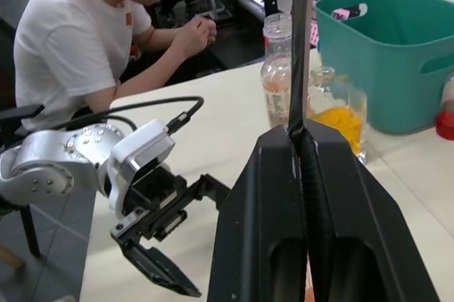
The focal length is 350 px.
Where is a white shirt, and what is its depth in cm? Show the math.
Pixel: (73, 39)
Edges: (17, 30), (117, 85)
Span in pixels = √((117 - 17)² + (85 - 30)²) = 114 px
Physical span ≈ 29.0 cm
Depth = focal length × physical span / span in pixels = 350 × 29.0 / 114 = 89.0 cm
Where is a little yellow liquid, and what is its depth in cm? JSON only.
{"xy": [342, 119], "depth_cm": 43.7}
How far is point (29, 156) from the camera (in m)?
0.325
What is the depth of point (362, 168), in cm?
7.2
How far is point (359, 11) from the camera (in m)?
0.671
